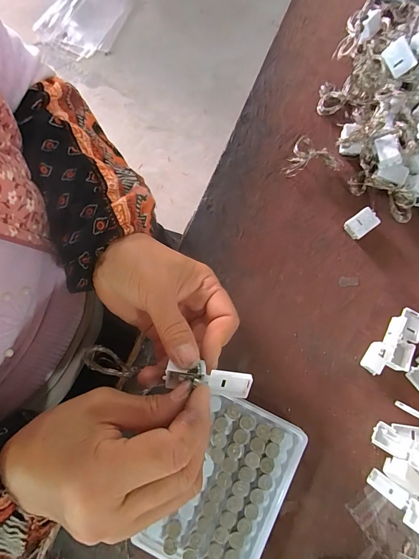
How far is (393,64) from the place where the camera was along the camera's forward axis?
0.282 metres

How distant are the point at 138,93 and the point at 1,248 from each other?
1185mm

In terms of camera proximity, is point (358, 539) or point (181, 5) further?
point (181, 5)

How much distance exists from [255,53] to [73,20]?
75.9 centimetres

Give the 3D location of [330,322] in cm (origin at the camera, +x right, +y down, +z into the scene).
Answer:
(11.1, 4.0, 29.2)

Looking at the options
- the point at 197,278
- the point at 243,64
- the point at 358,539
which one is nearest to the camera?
the point at 197,278

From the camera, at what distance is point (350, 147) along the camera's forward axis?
1.003 feet

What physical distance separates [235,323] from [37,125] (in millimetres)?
224

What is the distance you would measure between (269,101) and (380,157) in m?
0.126

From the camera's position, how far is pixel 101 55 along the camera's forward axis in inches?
48.05

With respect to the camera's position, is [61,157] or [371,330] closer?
[61,157]

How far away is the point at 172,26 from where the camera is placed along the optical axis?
126.2 centimetres

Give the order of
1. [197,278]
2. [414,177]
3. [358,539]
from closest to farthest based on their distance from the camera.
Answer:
[197,278], [358,539], [414,177]

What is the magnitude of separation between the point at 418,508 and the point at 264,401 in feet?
0.444

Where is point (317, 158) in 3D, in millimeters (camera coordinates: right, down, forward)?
(105, -117, 307)

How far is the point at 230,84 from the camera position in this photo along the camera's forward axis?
1208mm

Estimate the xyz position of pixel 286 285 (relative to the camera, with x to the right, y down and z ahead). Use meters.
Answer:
(0.073, 0.005, 0.298)

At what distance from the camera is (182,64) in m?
1.227

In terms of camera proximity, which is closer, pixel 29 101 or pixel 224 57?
pixel 29 101

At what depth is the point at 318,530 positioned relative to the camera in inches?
10.26

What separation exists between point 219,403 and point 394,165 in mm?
266

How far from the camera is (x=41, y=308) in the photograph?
12.03 inches

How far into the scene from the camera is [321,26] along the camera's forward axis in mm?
354
